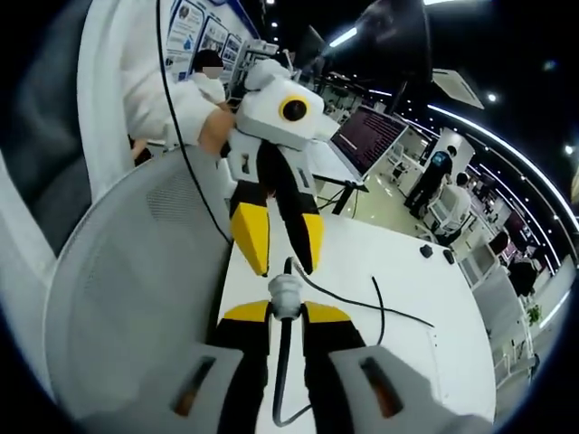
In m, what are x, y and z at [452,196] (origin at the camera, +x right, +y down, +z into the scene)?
(2.235, -0.286, 1.887)

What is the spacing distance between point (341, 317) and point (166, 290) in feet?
0.81

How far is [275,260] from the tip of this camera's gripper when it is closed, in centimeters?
31.2

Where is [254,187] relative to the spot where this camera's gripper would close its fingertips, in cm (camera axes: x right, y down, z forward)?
(-3.1, -8.5, 2.1)

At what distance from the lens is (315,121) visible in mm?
174

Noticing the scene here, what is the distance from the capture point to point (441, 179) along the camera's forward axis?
2.62m

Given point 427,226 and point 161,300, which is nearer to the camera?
point 161,300

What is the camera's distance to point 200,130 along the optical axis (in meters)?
0.22

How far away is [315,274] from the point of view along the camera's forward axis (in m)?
0.44

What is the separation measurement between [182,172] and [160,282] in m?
0.17

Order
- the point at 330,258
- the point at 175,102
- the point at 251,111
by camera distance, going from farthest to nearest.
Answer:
1. the point at 330,258
2. the point at 175,102
3. the point at 251,111

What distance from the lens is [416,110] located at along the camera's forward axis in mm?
4142

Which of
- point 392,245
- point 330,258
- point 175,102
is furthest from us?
point 392,245

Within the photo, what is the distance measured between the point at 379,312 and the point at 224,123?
514mm

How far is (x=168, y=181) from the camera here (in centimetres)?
23.2

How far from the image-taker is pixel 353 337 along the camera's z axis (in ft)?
0.23

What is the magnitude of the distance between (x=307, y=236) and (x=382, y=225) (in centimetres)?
253.7

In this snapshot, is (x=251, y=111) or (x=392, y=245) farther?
(x=392, y=245)

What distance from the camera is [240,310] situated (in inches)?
3.61

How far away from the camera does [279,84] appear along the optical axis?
0.462 feet

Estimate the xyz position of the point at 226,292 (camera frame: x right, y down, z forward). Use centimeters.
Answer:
(-12.1, 14.4, 33.3)

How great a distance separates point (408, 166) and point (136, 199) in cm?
468.5

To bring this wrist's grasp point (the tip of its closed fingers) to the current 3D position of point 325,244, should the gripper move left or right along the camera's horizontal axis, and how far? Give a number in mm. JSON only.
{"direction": "right", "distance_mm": 97}

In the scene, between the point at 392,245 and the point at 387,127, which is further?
the point at 392,245

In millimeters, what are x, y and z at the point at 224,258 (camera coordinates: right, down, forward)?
(-144, 90, 401)

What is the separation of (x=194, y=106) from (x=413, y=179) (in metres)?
4.33

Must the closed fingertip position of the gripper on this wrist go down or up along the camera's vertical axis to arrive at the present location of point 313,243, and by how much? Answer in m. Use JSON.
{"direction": "up", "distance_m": 0.041}
